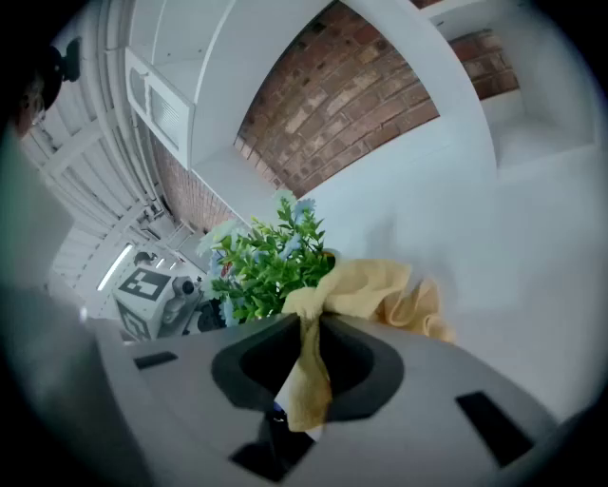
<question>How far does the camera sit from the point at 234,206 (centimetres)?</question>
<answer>55.5</answer>
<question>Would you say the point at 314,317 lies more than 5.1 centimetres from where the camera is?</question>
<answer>Yes.</answer>
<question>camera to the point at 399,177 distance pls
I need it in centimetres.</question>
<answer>27.7</answer>
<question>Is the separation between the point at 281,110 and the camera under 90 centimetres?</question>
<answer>Yes.</answer>
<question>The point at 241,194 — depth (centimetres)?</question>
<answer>58.4</answer>
